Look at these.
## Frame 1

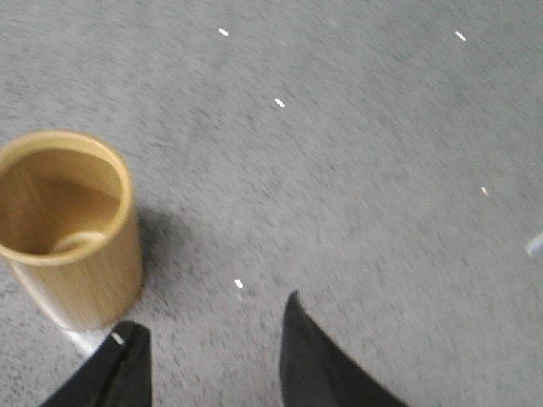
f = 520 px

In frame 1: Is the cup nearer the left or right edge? left
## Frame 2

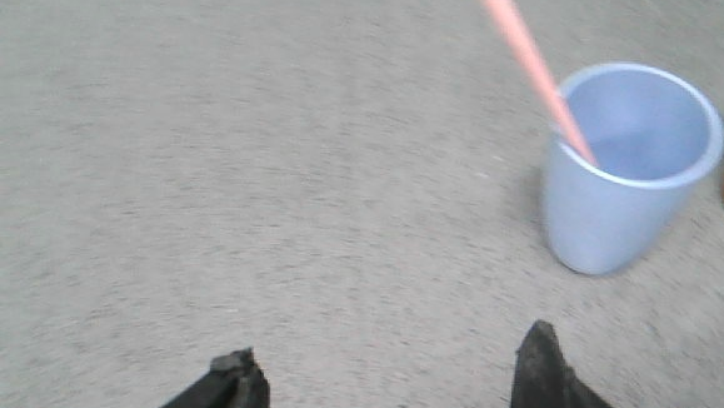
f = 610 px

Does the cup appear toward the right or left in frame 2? right
